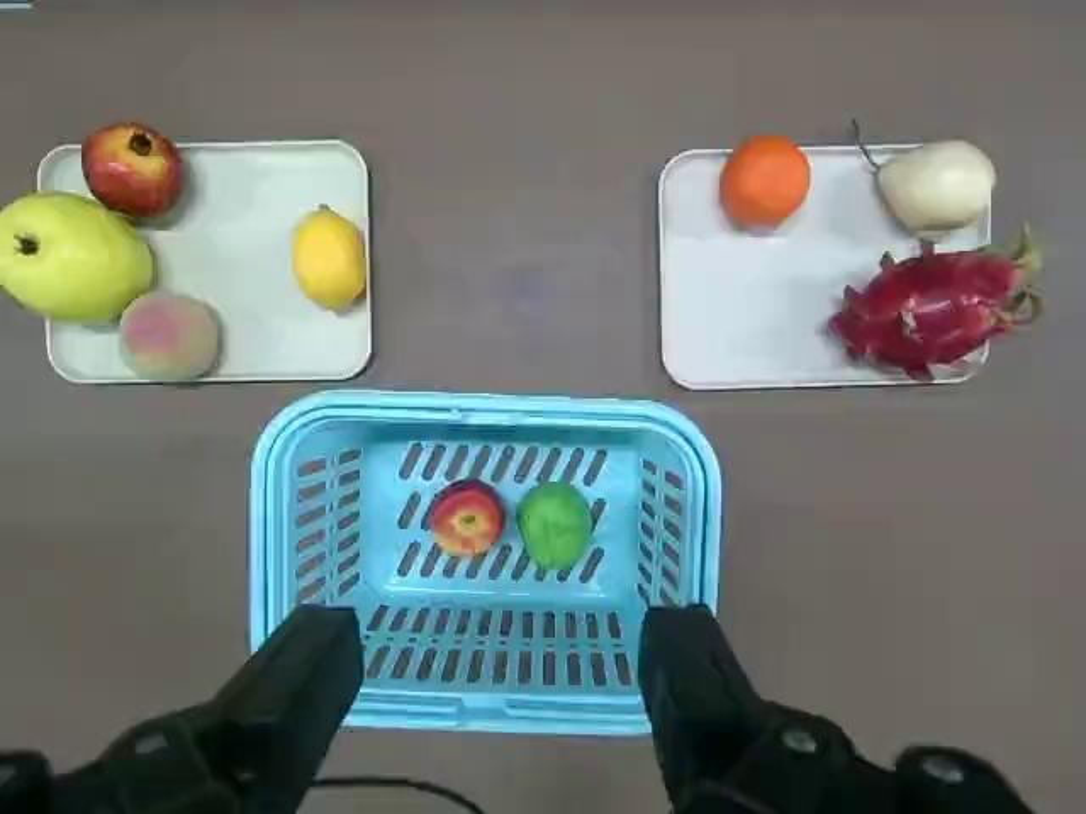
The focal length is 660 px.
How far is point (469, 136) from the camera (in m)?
0.606
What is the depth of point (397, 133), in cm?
60.6
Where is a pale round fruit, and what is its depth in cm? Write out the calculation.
Location: (937, 182)
Endpoints: (920, 148), (961, 226)
Size in the image = √((961 - 920)² + (226 - 148)²) = 88 px
Real size ≈ 7.6 cm
Depth = focal length × real size / size in the image = 660 × 7.6 / 88 = 57.0 cm
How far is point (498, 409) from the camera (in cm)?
44.3
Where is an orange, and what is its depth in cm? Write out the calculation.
Location: (762, 177)
Endpoints: (720, 184), (810, 184)
Size in the image = 810 - 720 = 90 px
Real size ≈ 7.3 cm
Depth = focal length × real size / size in the image = 660 × 7.3 / 90 = 53.5 cm
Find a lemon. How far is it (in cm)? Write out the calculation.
Location: (330, 256)
Endpoints: (330, 207), (330, 311)
Size in the image = 311 - 207 = 104 px
Real size ≈ 8.9 cm
Depth = focal length × real size / size in the image = 660 × 8.9 / 104 = 56.5 cm
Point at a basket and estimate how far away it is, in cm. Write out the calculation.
Location: (287, 509)
Endpoints: (250, 555), (720, 571)
Size in the image = √((720 - 250)² + (571 - 555)²) = 470 px
Real size ≈ 32.2 cm
Depth = focal length × real size / size in the image = 660 × 32.2 / 470 = 45.2 cm
